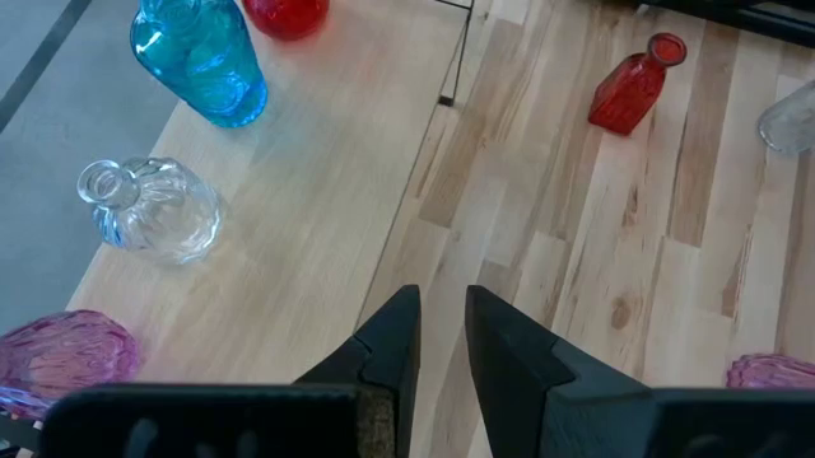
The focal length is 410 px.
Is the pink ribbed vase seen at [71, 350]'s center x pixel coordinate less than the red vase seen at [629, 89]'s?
yes
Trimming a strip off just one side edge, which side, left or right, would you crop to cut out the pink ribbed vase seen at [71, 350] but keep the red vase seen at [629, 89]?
left
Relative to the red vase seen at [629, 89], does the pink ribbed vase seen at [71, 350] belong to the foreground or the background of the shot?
the foreground
